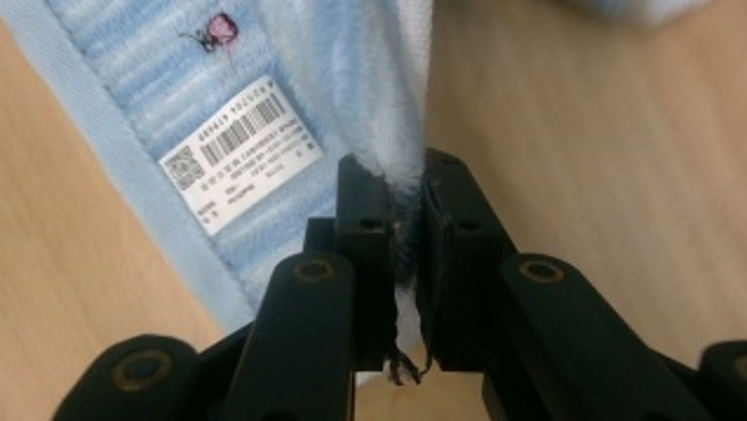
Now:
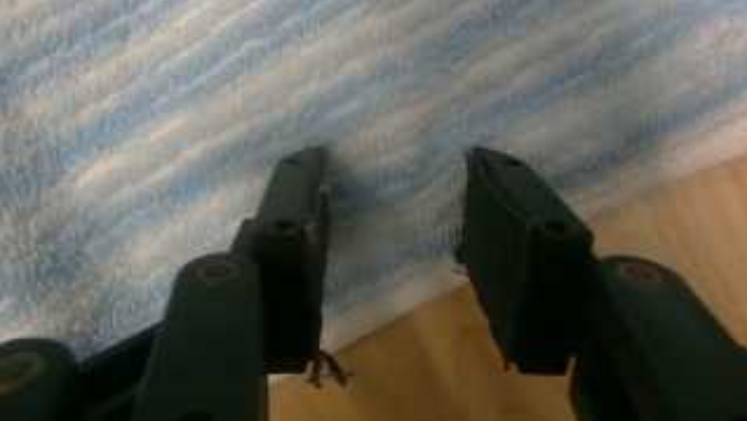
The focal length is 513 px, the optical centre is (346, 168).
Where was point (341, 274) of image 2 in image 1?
hidden
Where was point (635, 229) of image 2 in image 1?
hidden
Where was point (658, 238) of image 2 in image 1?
hidden
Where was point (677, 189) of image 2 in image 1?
hidden
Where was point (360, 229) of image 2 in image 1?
hidden
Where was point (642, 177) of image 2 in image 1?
hidden
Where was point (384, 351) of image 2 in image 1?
hidden
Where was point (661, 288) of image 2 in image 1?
on the gripper
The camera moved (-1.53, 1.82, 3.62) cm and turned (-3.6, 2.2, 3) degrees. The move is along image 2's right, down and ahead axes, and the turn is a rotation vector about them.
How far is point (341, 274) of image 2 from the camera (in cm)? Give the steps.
Match in image 1: hidden, so can't triangulate
Depth by eye ≈ 11.4 cm
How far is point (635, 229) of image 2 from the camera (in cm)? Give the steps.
Match in image 1: hidden, so can't triangulate
Depth by eye ≈ 11.2 cm
